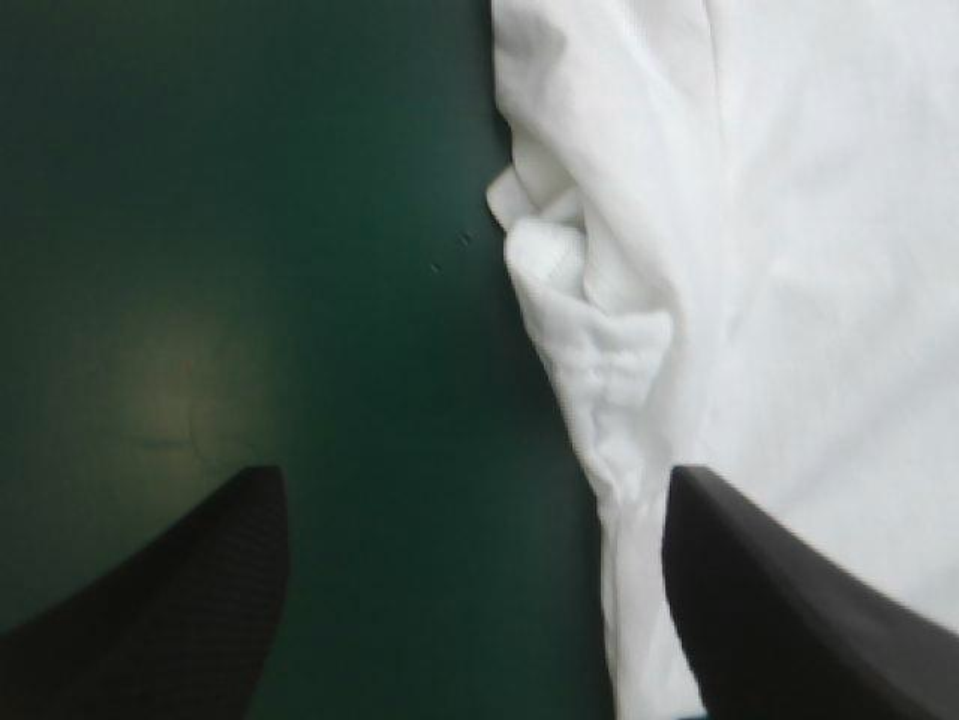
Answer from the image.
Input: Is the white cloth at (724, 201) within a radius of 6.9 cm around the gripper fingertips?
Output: no
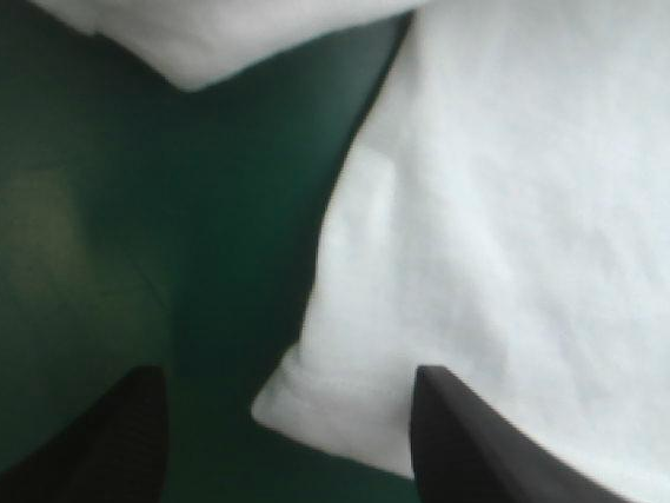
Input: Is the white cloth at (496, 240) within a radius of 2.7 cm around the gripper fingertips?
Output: no
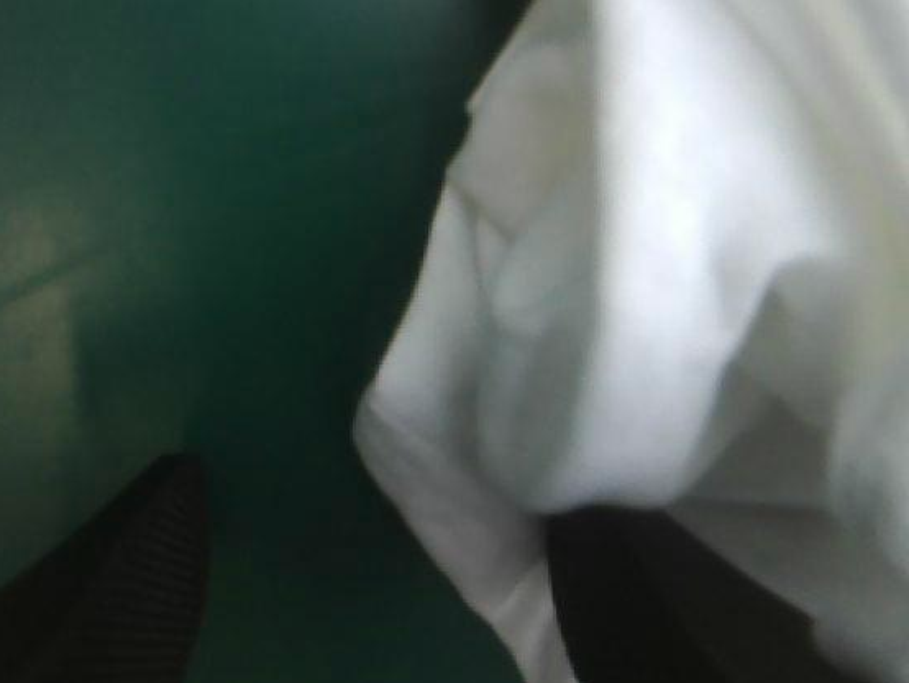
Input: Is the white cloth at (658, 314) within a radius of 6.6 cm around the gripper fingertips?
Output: yes
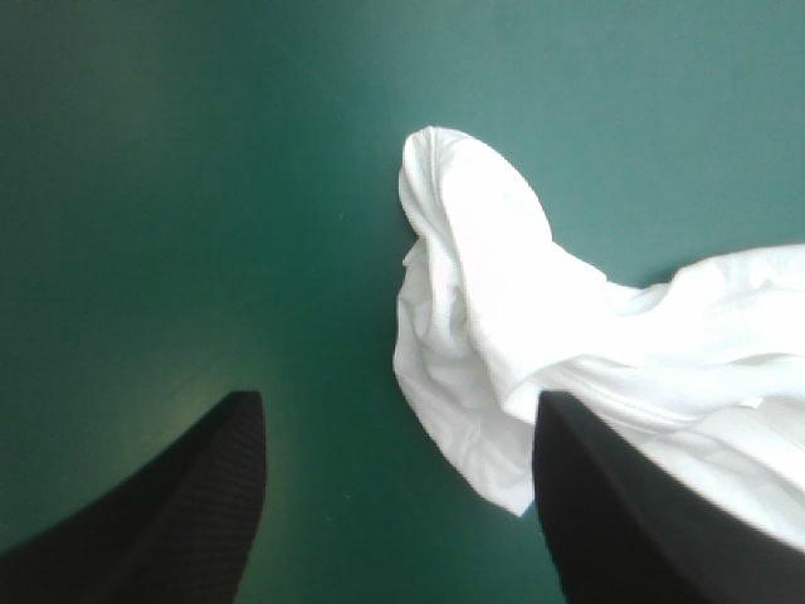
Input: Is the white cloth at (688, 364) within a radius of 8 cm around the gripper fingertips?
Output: no
